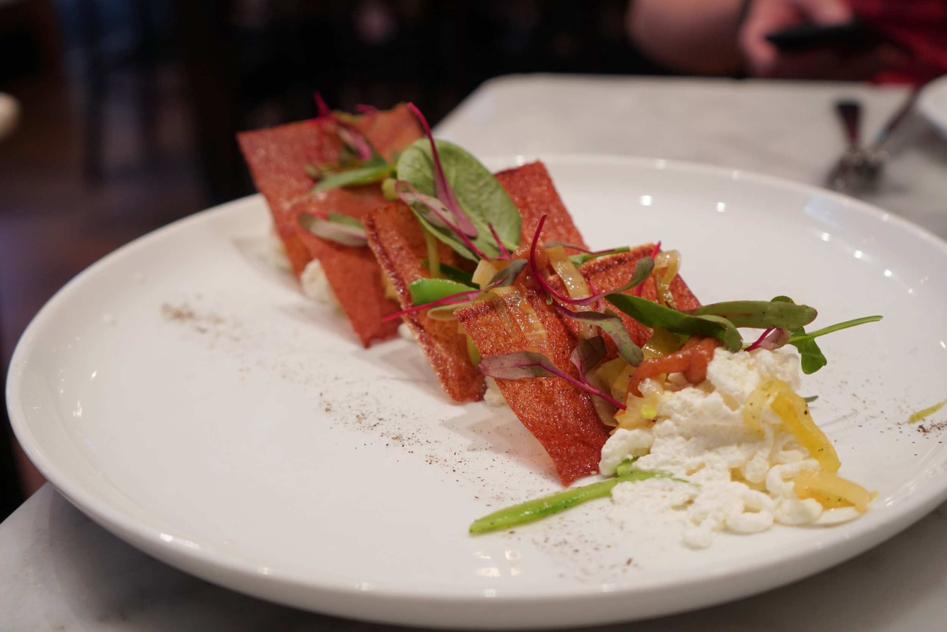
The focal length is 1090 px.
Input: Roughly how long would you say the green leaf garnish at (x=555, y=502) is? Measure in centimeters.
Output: Looks like 6.0 cm.
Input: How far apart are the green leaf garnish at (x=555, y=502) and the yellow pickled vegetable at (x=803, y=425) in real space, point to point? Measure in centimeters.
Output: Roughly 7.3 cm.
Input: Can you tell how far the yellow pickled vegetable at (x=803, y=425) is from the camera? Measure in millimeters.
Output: The camera is 306 mm from the yellow pickled vegetable at (x=803, y=425).
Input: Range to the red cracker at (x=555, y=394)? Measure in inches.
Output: It's roughly 13.4 in from the lens.
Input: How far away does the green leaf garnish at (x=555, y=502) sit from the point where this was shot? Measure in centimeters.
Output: 30.9 cm, roughly.
